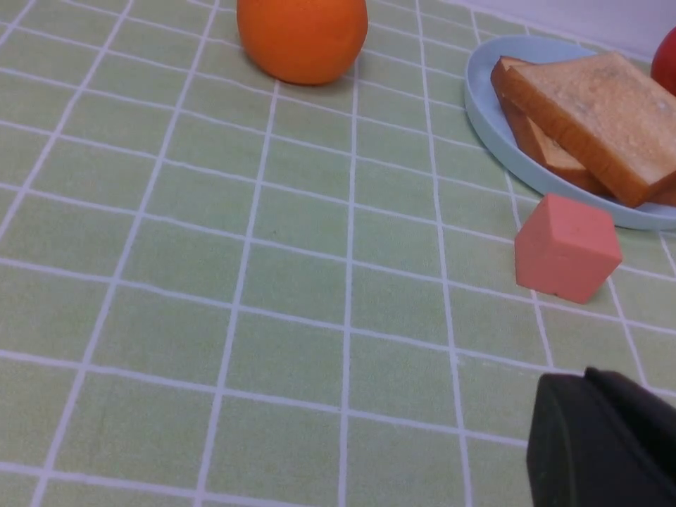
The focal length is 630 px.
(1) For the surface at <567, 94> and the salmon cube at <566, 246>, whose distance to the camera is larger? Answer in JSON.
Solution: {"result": "surface at <567, 94>"}
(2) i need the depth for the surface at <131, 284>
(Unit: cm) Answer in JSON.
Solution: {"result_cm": 24.9}
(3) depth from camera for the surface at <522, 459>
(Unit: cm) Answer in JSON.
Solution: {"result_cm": 24.7}
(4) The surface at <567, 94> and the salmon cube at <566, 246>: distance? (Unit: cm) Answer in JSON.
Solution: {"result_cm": 14.2}
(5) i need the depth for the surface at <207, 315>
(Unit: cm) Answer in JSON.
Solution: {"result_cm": 24.9}
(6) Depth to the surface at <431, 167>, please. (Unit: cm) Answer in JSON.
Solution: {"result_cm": 36.1}
